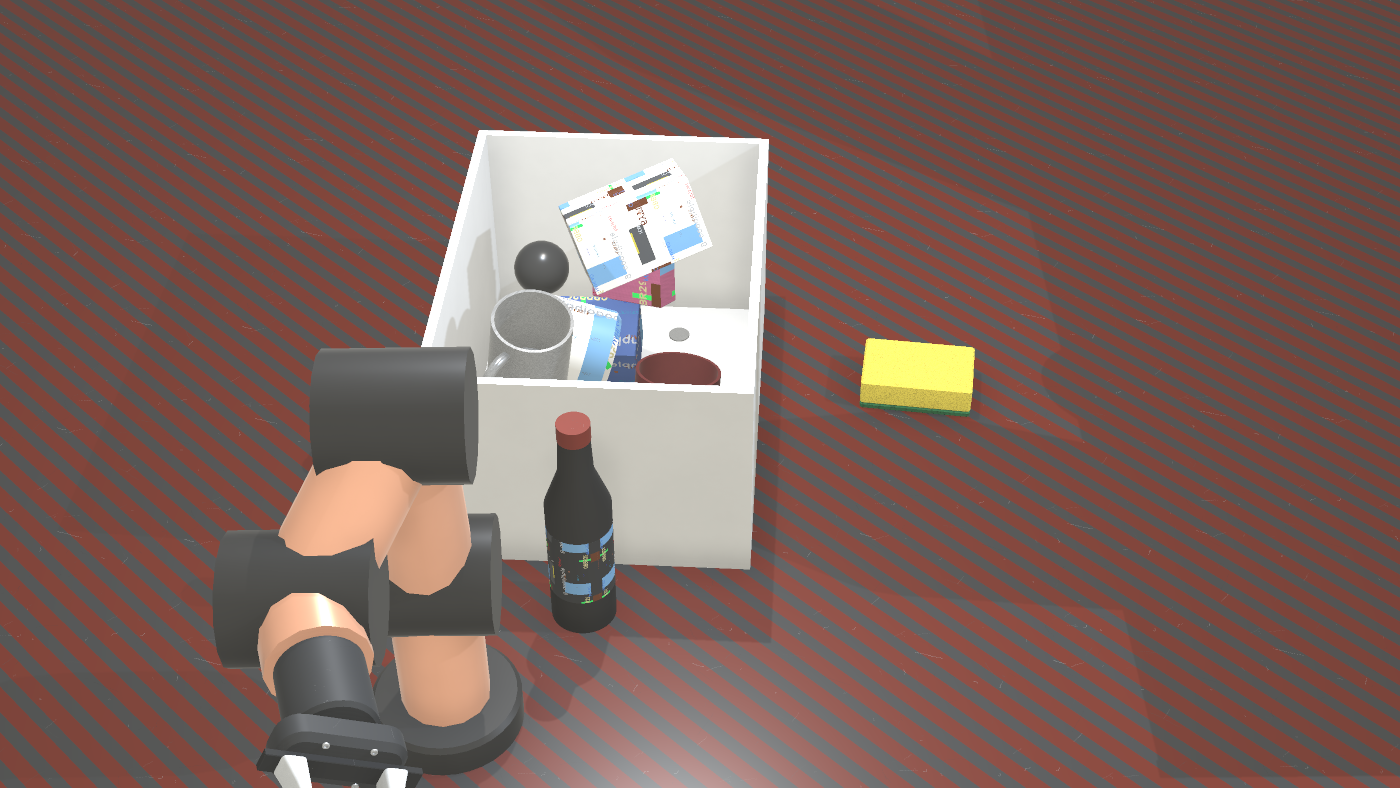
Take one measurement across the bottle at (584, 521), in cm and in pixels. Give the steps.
Physical span ~ 5.8 cm
Opposite edges: (545, 524), (612, 520)
Apparent span = sqrt((612 - 545)**2 + (524 - 520)**2) = 67 px
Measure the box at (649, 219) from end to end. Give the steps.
Physical span ~ 12.3 cm
Opposite edges: (577, 250), (695, 201)
Apparent span = sqrt((695 - 577)**2 + (250 - 201)**2) = 128 px
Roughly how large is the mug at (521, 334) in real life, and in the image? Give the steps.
Physical span ~ 7.6 cm
Opposite edges: (490, 331), (571, 340)
Apparent span = sqrt((571 - 490)**2 + (340 - 331)**2) = 81 px
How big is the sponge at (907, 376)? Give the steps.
Physical span ~ 11.3 cm
Opposite edges: (862, 372), (972, 382)
Apparent span = sqrt((972 - 862)**2 + (382 - 372)**2) = 110 px
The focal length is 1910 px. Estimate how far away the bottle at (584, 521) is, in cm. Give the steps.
Depth = focal length * physical span / apparent span = 1910 * 5.8 / 67 = 165.3 cm
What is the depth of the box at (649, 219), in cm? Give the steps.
Depth = focal length * physical span / apparent span = 1910 * 12.3 / 128 = 183.5 cm
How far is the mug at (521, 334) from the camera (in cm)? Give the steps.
Depth = focal length * physical span / apparent span = 1910 * 7.6 / 81 = 179.2 cm
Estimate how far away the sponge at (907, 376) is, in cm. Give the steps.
Depth = focal length * physical span / apparent span = 1910 * 11.3 / 110 = 196.2 cm
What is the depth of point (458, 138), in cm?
236.6
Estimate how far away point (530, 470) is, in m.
1.742
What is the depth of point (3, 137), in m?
2.370
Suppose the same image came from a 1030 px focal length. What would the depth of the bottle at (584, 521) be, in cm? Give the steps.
Depth = focal length * physical span / apparent span = 1030 * 5.8 / 67 = 89.2 cm
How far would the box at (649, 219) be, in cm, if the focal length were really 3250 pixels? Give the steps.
Depth = focal length * physical span / apparent span = 3250 * 12.3 / 128 = 312.3 cm
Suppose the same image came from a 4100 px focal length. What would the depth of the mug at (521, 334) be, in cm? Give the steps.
Depth = focal length * physical span / apparent span = 4100 * 7.6 / 81 = 384.7 cm
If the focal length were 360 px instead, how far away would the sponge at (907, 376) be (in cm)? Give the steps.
Depth = focal length * physical span / apparent span = 360 * 11.3 / 110 = 37.0 cm
